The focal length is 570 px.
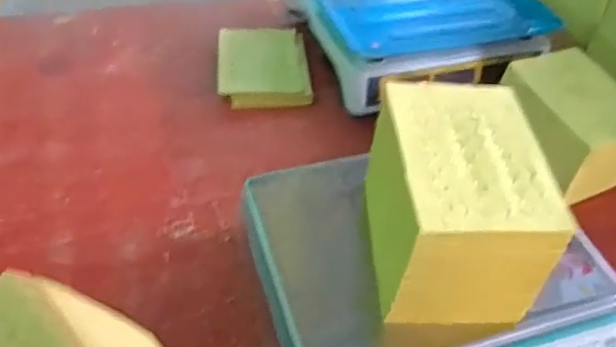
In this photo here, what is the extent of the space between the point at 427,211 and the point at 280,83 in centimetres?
45.1

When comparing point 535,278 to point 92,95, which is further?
point 92,95

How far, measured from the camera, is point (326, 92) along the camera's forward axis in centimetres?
80.7

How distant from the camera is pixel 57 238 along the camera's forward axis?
630 millimetres

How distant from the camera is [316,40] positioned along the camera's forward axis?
0.84m

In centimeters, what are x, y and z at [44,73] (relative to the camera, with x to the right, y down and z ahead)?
(-37.0, -14.1, 82.0)

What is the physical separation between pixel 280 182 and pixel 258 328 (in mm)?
145

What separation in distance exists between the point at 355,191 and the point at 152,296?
23.3 cm

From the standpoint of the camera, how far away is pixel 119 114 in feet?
2.53

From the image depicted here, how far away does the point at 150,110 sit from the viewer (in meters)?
0.78

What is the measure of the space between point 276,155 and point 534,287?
0.38 m

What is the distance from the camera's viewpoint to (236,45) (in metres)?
0.86

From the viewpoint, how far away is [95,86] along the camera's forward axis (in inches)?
31.90

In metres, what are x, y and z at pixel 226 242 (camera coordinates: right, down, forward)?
(-0.090, 0.076, 0.634)

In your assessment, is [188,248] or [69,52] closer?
[188,248]

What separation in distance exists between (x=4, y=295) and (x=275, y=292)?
0.24 m

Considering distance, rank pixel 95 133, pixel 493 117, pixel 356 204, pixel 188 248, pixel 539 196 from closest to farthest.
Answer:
1. pixel 539 196
2. pixel 493 117
3. pixel 356 204
4. pixel 188 248
5. pixel 95 133

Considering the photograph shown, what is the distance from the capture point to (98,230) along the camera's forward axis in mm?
643

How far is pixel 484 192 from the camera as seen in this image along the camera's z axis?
41.9 cm

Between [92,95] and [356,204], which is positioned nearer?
[356,204]

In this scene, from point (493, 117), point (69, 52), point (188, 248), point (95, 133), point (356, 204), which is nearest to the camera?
point (493, 117)

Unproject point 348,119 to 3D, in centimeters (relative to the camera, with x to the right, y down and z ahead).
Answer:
(5.4, -7.4, 77.5)
